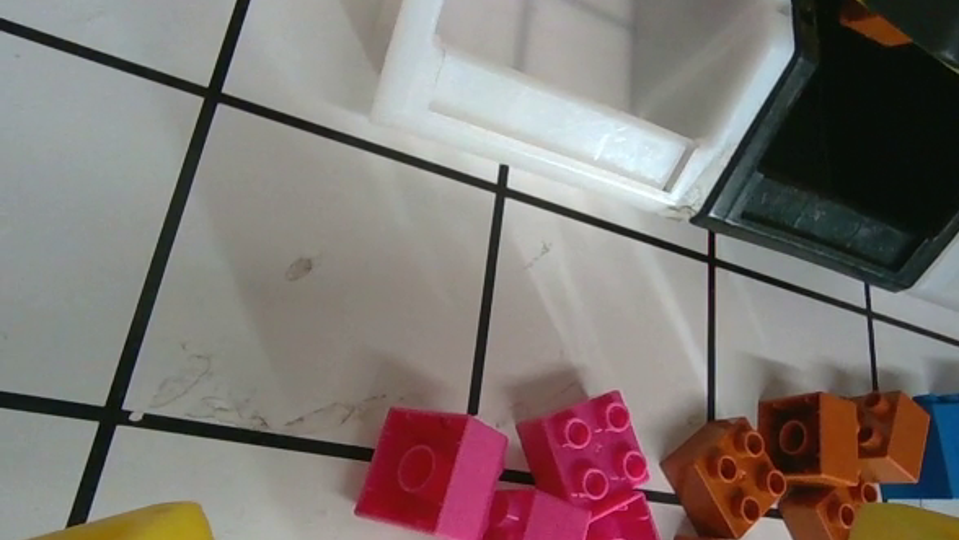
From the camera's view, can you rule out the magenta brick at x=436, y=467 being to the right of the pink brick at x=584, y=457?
Yes
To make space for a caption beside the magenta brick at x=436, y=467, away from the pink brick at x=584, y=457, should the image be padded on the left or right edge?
Left
